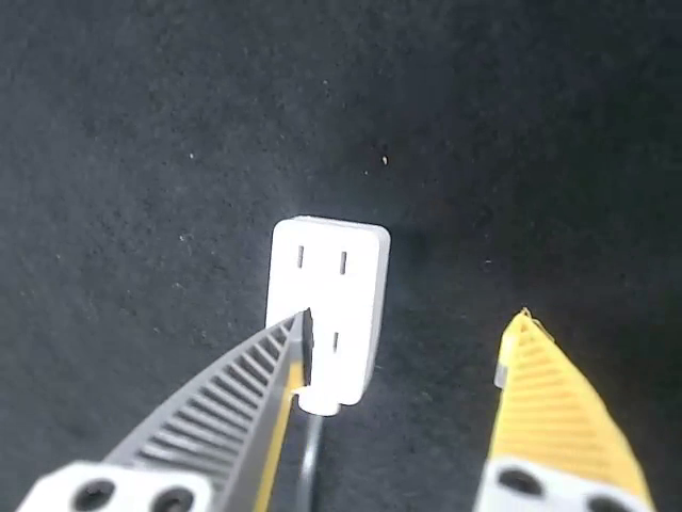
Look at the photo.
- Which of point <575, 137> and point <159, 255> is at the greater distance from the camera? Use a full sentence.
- Ranking point <575, 137> and point <159, 255> by depth, the farther comes out as point <159, 255>.
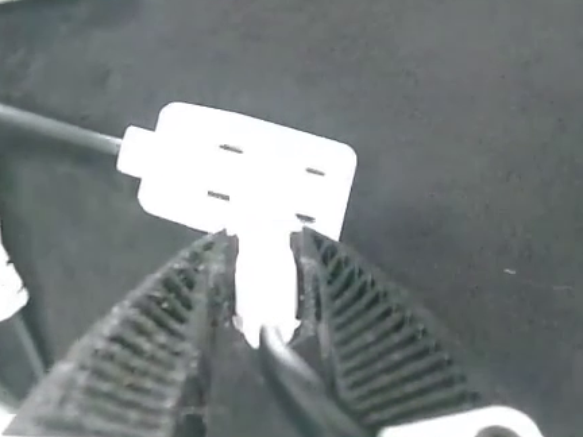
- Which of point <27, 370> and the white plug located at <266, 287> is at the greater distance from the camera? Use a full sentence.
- Ranking point <27, 370> and the white plug located at <266, 287> by depth, the farther comes out as point <27, 370>.
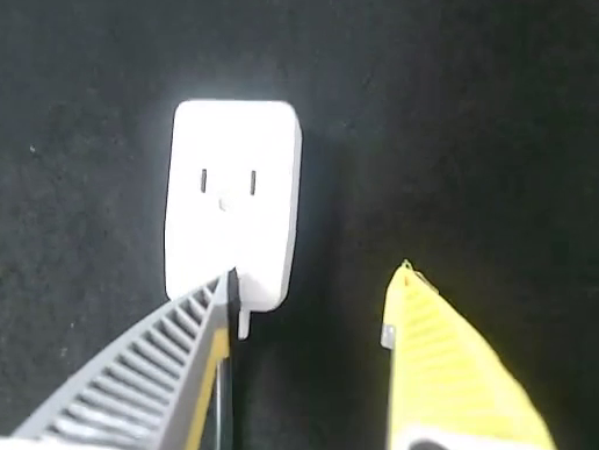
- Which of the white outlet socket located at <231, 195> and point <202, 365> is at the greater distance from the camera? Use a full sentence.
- Ranking the white outlet socket located at <231, 195> and point <202, 365> by depth, the farther comes out as the white outlet socket located at <231, 195>.
